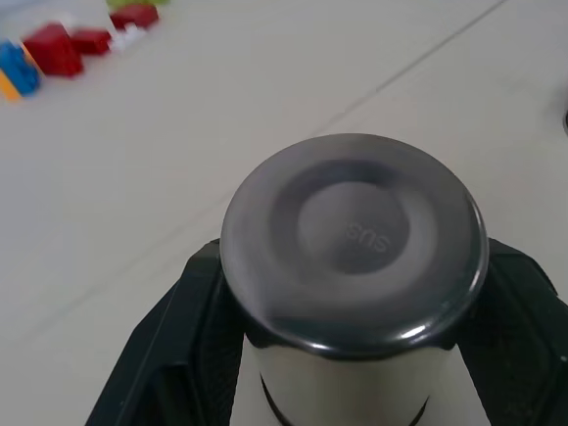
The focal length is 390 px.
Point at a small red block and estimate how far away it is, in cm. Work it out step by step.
Pixel: (140, 15)
Endpoints: (110, 17), (158, 15)
Size in the image = sqrt((158 - 110)**2 + (17 - 15)**2) = 48 px
Physical size ~ 4.1 cm
Distance from the camera = focal length * physical size / size in the image = 390 * 4.1 / 48 = 33.3 cm
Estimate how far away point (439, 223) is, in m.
0.070
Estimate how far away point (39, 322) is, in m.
0.165
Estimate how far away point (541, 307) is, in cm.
6.1
